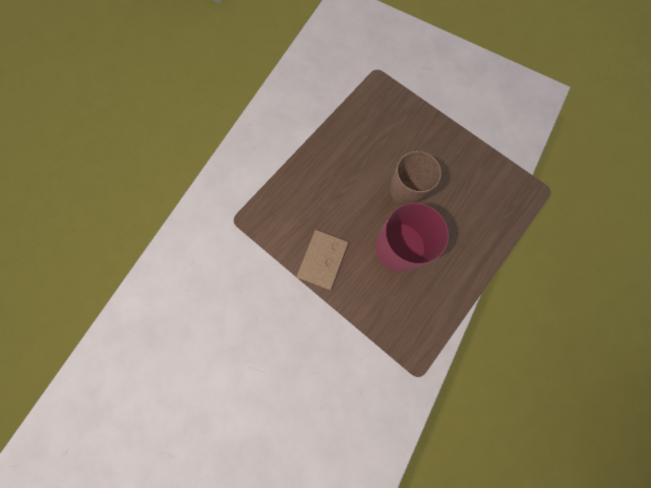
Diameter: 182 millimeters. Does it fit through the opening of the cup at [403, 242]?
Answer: No
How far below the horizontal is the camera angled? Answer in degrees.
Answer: 77
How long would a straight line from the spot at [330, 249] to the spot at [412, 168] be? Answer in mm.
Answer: 203
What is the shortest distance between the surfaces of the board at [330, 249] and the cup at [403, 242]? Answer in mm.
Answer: 49
